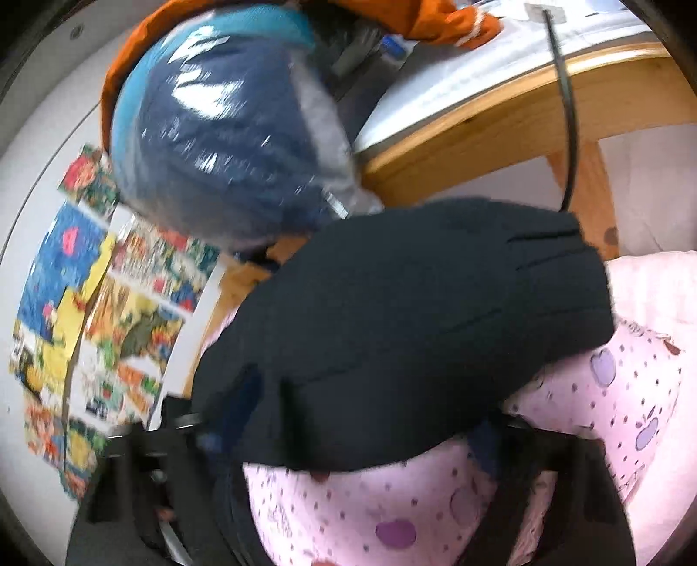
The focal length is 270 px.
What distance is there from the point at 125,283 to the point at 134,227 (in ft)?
0.647

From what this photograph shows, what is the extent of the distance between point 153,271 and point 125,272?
0.113 m

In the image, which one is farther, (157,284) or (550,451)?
(157,284)

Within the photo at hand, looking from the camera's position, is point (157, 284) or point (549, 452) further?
point (157, 284)

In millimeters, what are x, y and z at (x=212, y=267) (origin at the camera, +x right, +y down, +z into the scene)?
(-488, -85, 852)

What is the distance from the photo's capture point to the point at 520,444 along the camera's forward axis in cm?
5.9

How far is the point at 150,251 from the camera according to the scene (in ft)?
2.390

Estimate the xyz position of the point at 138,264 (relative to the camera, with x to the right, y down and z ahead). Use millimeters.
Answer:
(-727, -96, 701)

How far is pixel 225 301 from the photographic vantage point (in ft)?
2.650

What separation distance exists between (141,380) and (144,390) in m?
0.036

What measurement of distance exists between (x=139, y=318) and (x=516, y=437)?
0.986 m

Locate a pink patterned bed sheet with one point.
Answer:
(610, 392)

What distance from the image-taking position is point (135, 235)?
27.37 inches

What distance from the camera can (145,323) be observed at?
699 millimetres

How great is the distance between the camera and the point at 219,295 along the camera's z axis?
2.804 ft

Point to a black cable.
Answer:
(571, 132)

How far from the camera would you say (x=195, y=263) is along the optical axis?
82.0 centimetres

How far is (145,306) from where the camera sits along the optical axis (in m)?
0.704

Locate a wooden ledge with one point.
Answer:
(501, 126)
